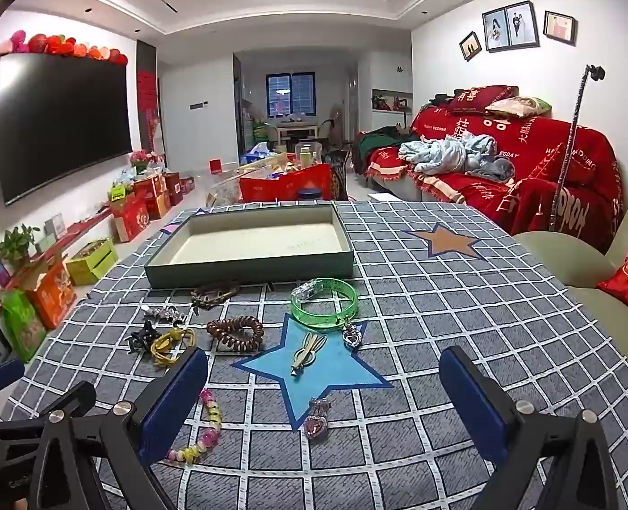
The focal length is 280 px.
Relative to the camera, the spot at pixel (463, 180) sits at a depth of 1.3 m.
In camera coordinates, the bench at (441, 288) has a depth of 0.3 m.
Measured from the camera, the spot at pixel (158, 172) is 2.4 m away.
From the lens, the spot at pixel (521, 94) is about 1.4 m away.
Measured in 3D, the distance from the spot at pixel (158, 172) to the bench at (441, 288) is 2.9 m.
Between the spot at pixel (246, 57) and the spot at pixel (340, 93), the greater distance from the camera belongs to the spot at pixel (340, 93).
